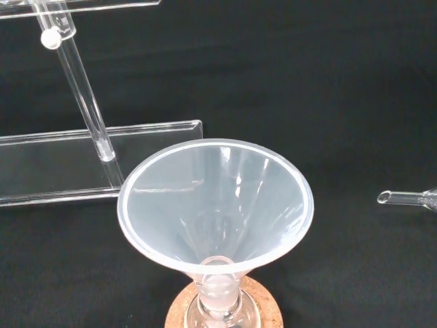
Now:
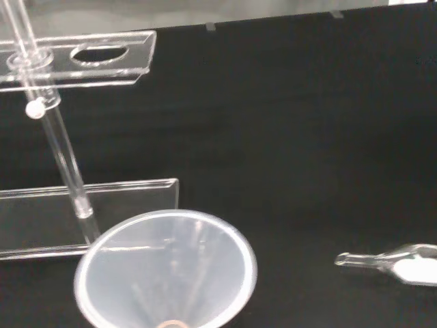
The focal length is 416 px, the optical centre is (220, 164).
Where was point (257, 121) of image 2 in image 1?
[282, 58]
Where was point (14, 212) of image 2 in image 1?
[33, 156]
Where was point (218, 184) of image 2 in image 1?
[245, 125]
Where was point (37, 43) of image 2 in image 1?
out of view
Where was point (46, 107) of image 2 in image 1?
[61, 37]
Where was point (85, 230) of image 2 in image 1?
[109, 174]
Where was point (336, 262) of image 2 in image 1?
[378, 200]
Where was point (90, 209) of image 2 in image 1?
[113, 152]
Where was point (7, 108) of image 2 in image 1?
[15, 51]
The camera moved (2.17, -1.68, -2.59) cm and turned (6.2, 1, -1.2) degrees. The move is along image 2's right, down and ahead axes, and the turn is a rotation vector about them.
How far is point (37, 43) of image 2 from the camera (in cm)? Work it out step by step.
Same point in image 1: out of view, so can't triangulate
Depth ≈ 35.7 cm
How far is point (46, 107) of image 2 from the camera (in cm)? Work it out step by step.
Same point in image 1: (61, 37)
Lens distortion: small
Corrected for the turn = (61, 37) rotated by (-6.2, -1, 1.2) degrees = (59, 81)
Shift in y = 81 − 107 = -26 px
Pixels from centre = 81 − 164 = -83 px
Depth = (focal length × move down − pixels from centre × move ahead) ÷ shift = (416 × (-1.68) − (-83) × (-2.59)) ÷ (-26) = (-698.88 − 214.97) ÷ (-26) = -913.85 ÷ (-26) = 35.1 cm
